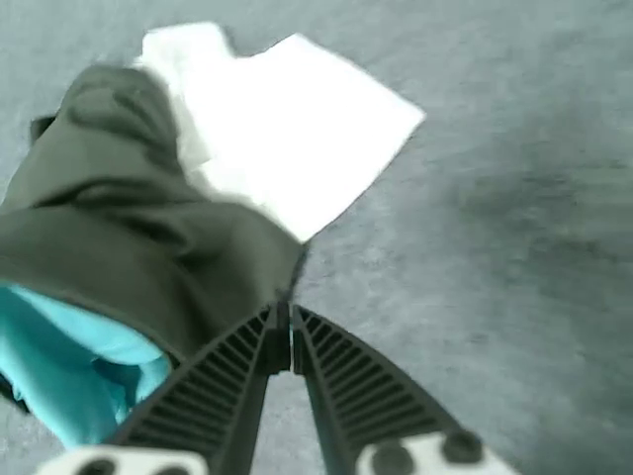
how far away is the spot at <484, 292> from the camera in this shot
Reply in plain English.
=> Maybe 246 mm.
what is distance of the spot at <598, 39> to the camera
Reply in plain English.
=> 240 mm, roughly.
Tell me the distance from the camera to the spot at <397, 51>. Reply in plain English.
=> Maybe 258 mm.
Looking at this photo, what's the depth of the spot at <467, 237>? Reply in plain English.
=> That's 248 mm.
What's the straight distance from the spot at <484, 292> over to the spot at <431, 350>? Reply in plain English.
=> roughly 43 mm
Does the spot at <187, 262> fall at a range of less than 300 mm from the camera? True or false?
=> true
